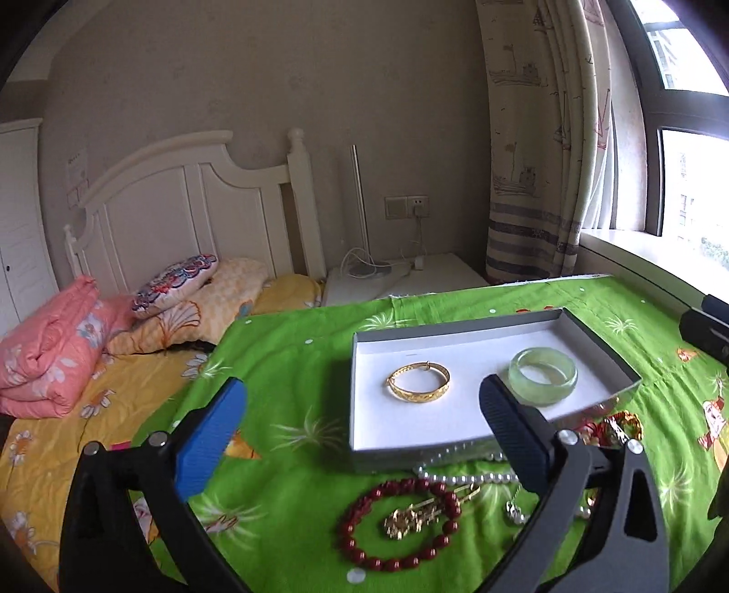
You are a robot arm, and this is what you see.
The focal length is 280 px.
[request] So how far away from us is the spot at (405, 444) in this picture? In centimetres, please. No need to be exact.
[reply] 21 centimetres from the camera.
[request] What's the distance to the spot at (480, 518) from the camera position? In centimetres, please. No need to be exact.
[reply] It's 14 centimetres away.
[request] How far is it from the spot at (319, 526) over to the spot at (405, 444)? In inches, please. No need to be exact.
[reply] I get 4 inches.
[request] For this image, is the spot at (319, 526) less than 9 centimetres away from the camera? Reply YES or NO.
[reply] NO
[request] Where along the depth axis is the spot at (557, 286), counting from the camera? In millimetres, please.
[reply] Approximately 439 millimetres.
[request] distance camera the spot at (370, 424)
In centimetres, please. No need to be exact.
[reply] Depth: 24 centimetres.
